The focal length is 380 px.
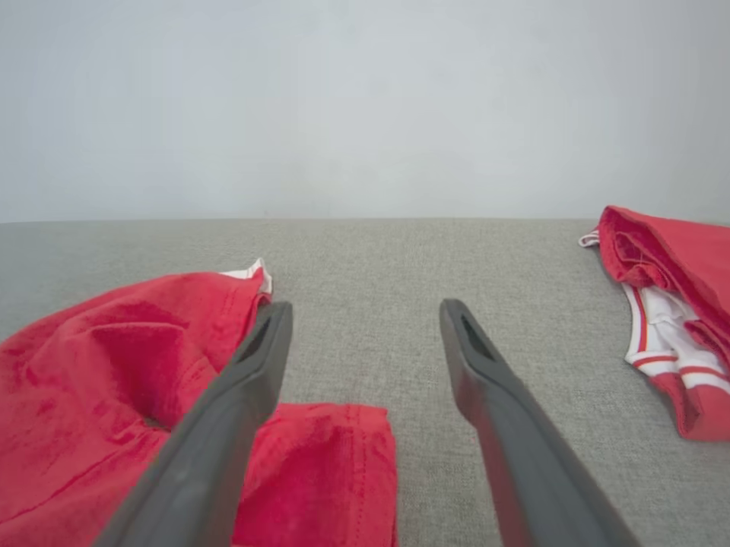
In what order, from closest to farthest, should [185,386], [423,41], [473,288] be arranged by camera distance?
[185,386], [473,288], [423,41]

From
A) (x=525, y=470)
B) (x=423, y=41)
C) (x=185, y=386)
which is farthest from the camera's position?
(x=423, y=41)

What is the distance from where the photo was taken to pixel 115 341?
17.7 centimetres

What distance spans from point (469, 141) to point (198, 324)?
417mm

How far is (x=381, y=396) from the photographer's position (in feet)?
0.614

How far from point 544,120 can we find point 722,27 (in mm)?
200

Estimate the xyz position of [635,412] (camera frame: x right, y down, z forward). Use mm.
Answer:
(132, 67, 169)

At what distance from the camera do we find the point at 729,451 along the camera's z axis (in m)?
0.148

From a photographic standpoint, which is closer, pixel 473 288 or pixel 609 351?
pixel 609 351

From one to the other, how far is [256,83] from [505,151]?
338 millimetres

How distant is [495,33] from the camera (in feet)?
1.419

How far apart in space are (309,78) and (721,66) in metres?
0.483

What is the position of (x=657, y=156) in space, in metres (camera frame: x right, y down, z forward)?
(0.374, -0.150, 0.464)

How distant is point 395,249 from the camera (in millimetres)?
318

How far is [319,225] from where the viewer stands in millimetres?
389

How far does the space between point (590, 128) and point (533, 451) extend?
1.701ft

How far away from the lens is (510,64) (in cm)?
44.5

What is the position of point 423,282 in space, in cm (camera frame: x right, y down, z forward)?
(4.2, 0.7, 26.9)

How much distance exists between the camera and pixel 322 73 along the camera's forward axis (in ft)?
1.594

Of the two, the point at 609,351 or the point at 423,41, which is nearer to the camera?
the point at 609,351

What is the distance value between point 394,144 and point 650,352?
40.8 centimetres

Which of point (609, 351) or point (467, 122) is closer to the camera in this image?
point (609, 351)

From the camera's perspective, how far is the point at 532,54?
1.432 feet
